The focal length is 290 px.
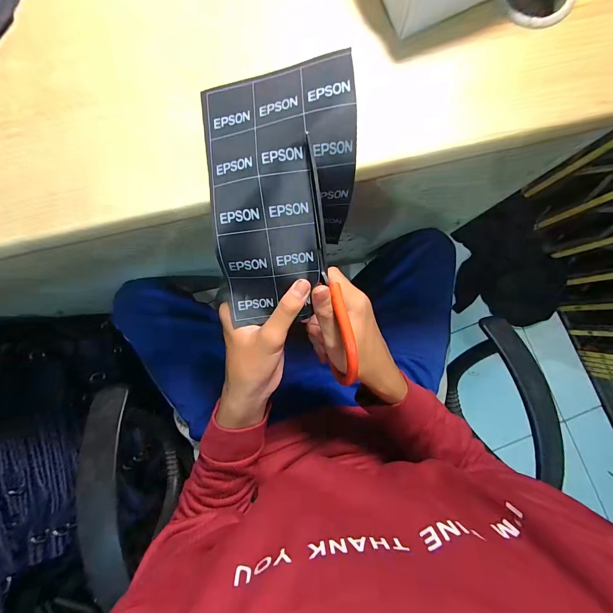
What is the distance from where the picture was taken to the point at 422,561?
189 millimetres

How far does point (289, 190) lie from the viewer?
0.234m

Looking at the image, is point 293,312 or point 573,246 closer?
point 293,312

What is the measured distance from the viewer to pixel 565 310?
0.972 metres

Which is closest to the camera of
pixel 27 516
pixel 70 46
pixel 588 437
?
pixel 70 46

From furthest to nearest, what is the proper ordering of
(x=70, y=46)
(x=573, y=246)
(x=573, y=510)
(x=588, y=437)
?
(x=588, y=437) > (x=573, y=246) > (x=70, y=46) > (x=573, y=510)

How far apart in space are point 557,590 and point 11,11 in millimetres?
575

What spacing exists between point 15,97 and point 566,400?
1.455 metres

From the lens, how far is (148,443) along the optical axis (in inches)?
26.23

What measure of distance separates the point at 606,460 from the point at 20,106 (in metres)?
1.590

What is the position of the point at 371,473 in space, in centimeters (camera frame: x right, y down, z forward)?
(7.2, 18.6, 32.7)

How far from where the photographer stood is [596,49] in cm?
24.3

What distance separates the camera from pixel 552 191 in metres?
0.863

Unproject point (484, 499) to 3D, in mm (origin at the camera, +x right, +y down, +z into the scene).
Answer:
(146, 157, 240)

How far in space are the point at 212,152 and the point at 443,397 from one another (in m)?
0.502

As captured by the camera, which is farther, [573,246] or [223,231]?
[573,246]

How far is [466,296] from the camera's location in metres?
0.997

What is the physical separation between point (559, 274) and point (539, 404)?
0.778 m

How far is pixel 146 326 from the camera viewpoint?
482mm

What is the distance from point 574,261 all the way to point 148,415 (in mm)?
1280

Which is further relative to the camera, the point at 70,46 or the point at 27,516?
the point at 27,516

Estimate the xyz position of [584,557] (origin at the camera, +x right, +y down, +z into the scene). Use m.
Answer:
(0.165, 0.149, 0.174)

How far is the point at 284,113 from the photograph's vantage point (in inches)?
8.93
